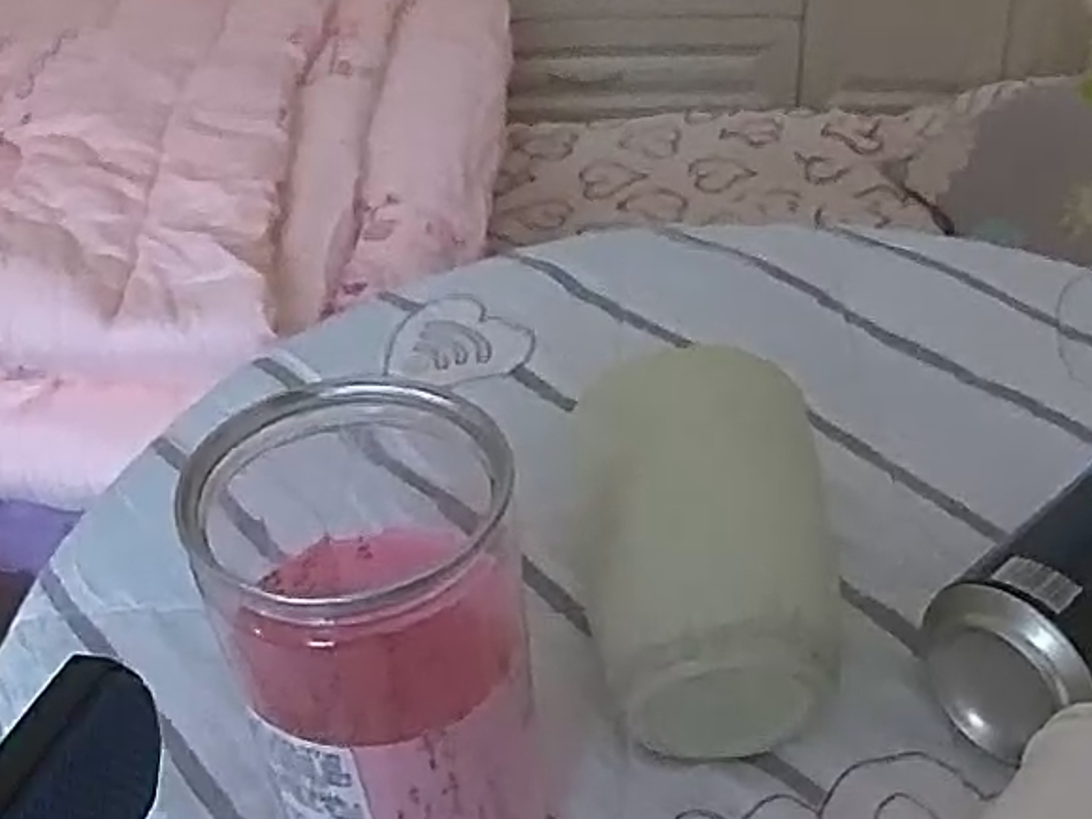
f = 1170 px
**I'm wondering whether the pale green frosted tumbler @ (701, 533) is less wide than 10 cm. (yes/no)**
yes

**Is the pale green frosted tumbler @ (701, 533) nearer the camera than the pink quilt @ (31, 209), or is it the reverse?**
Going with the pale green frosted tumbler.

